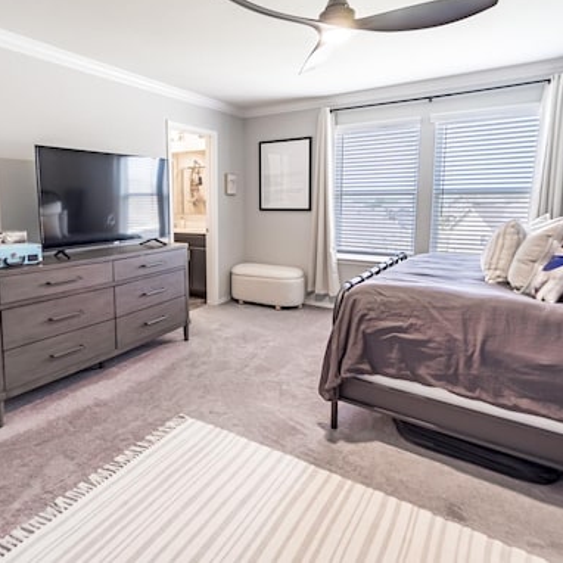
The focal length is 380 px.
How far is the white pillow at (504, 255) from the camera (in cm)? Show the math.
Edges: (514, 219), (488, 283)
Physical span ~ 39.7 cm
Span in pixels = sqrt((514 - 488)**2 + (283 - 219)**2) = 69 px
Depth = focal length * physical span / span in pixels = 380 * 39.7 / 69 = 218.6 cm
